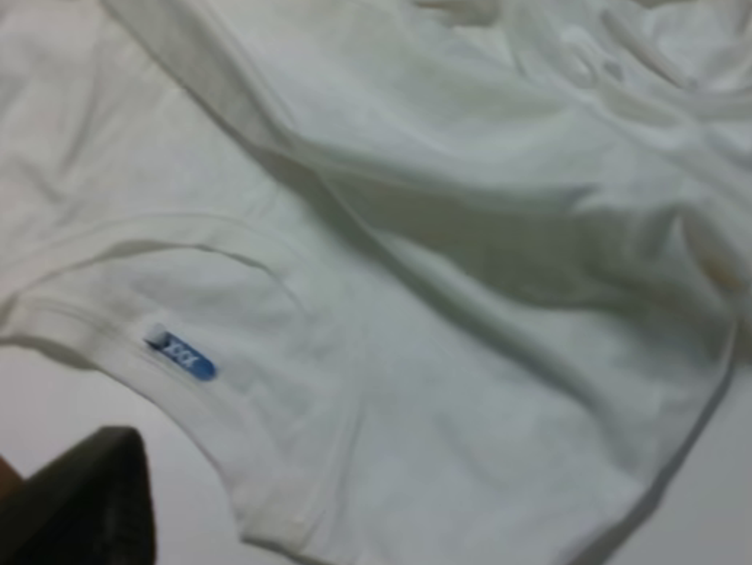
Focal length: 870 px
> How much reach is still needed along the approach axis to get level with the white cloth near [473, 187] (inches)?
10.4 inches.
> Is the robot's tool lined up with the white cloth near [473, 187], allowing 0.72 inches of error?
No.
